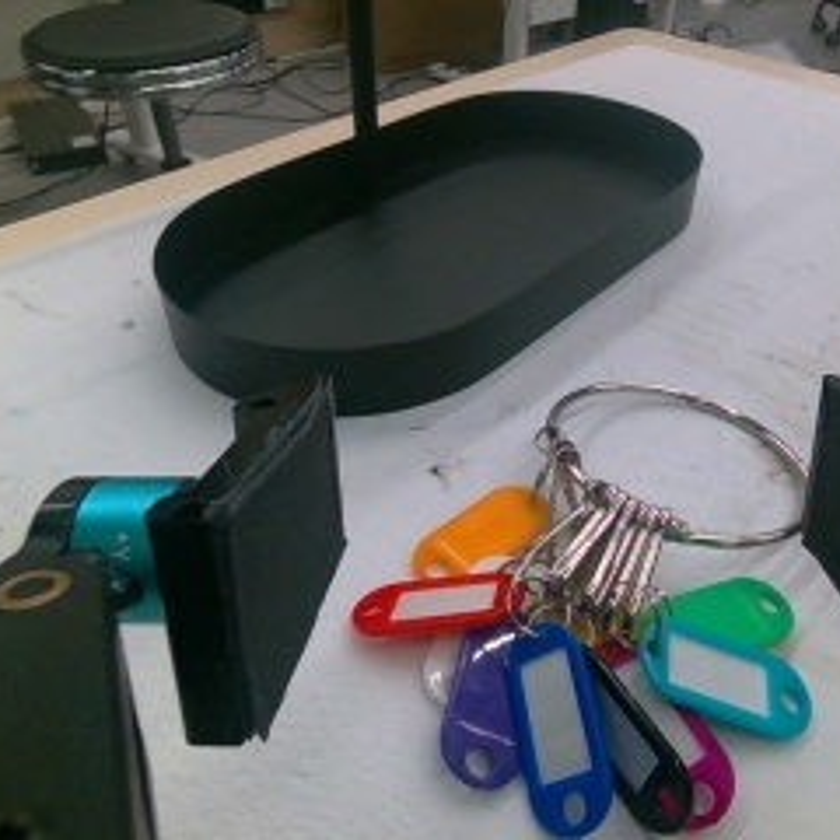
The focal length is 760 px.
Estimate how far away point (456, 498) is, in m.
0.246
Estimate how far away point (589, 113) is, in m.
0.451
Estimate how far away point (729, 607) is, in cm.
21.0
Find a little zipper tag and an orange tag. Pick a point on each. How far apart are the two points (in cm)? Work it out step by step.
Little zipper tag: at (715, 673), depth: about 19.3 cm
Orange tag: at (495, 530), depth: about 23.3 cm
Gap across the image: about 6.4 cm
Depth gap = 23.3 - 19.3 = 4.0 cm
Total distance = sqrt(gap across the image^2 + depth gap^2) = sqrt(6.4^2 + 4.0^2) = 7.5 cm
